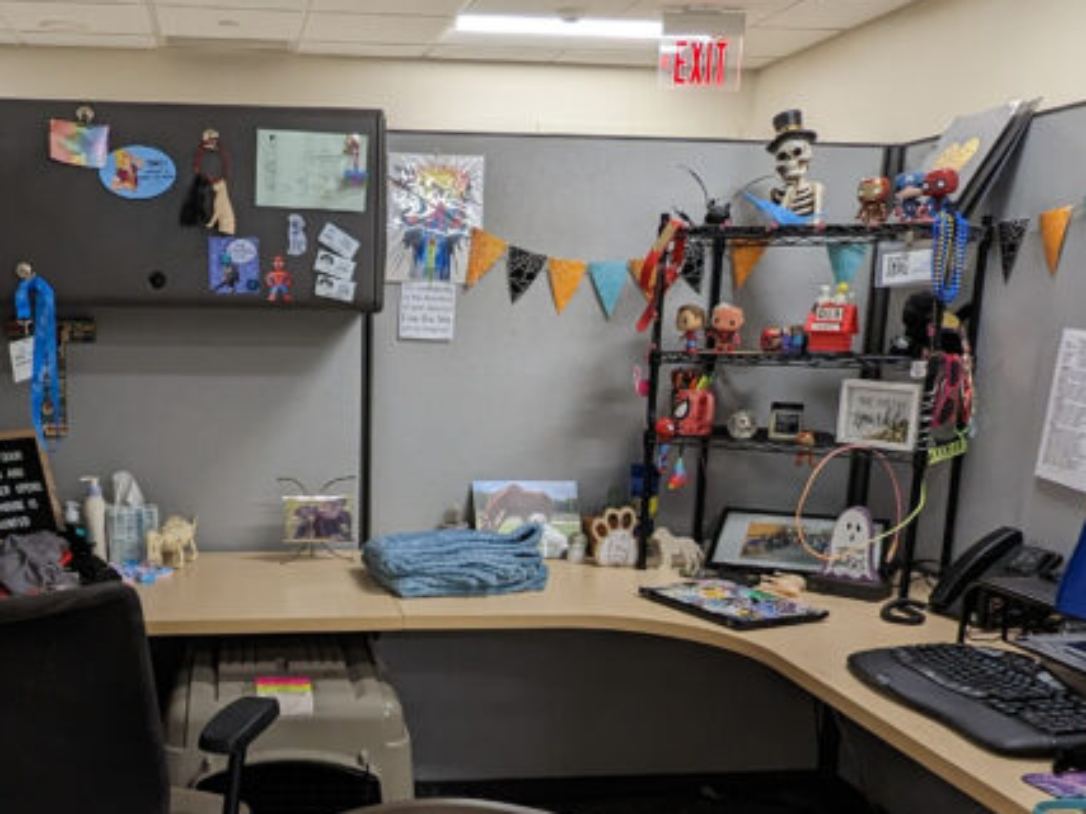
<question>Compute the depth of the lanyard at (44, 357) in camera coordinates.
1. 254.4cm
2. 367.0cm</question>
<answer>1. 254.4cm</answer>
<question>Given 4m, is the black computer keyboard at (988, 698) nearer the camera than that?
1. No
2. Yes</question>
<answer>2. Yes</answer>
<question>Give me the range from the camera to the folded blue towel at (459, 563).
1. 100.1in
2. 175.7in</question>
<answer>1. 100.1in</answer>
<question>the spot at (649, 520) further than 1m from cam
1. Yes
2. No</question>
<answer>1. Yes</answer>
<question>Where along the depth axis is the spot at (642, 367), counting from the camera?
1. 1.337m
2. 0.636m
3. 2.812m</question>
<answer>3. 2.812m</answer>
